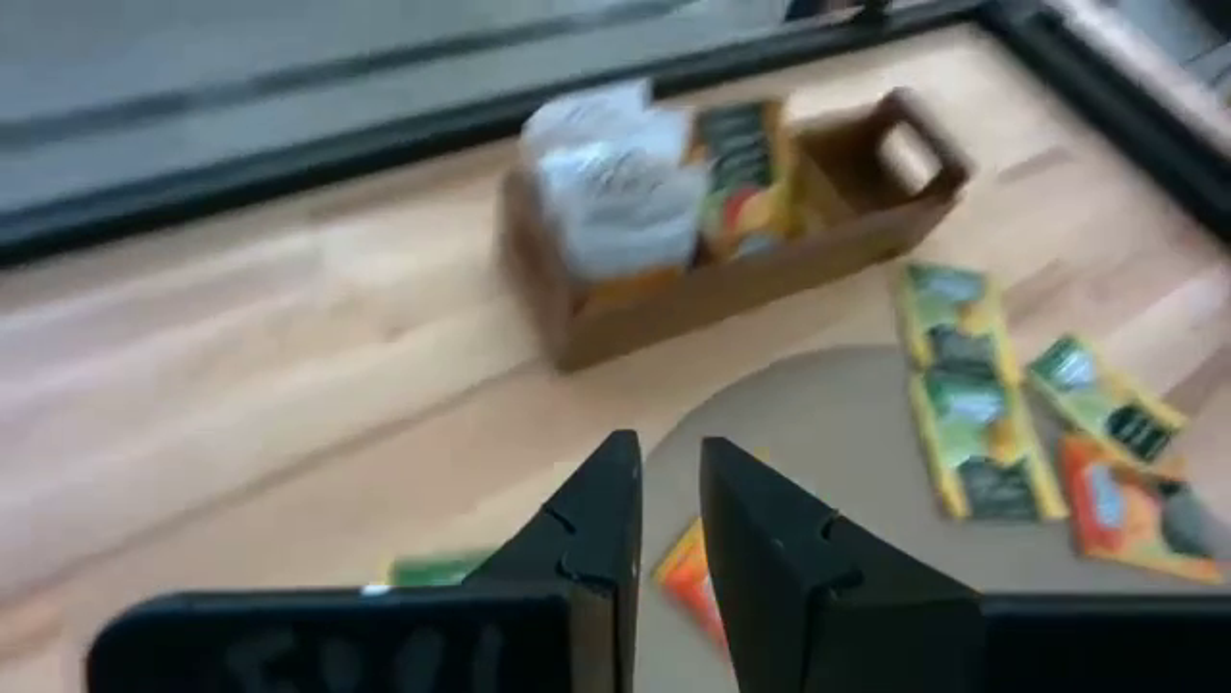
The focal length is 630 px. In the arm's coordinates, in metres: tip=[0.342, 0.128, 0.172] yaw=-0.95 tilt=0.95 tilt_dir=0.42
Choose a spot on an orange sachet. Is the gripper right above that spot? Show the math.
Orange sachet: at (683, 578)
Spot straight below the gripper: (537, 619)
Gap right in the image ≈ 0.058 m
Gap up in the image ≈ 0.018 m
Image right, in the arm's axes = (cos(yaw), sin(yaw)) = (cos(-0.95), sin(-0.95)) = (0.582, -0.813)
Image up, in the arm's axes = (-sin(yaw), cos(yaw)) = (0.813, 0.582)
Move = gap right × image right + gap up × image up = 0.058 × (0.582, -0.813) + 0.018 × (0.813, 0.582) = (0.048, -0.037) m
Goal = tip + move = (0.342, 0.128) + (0.048, -0.037) = (0.390, 0.091) m
Distance to move = √(0.048² + (-0.037)²) = 0.061 m
Lined up (within 0.02 m)? 0.061 ≥ 0.02, so no
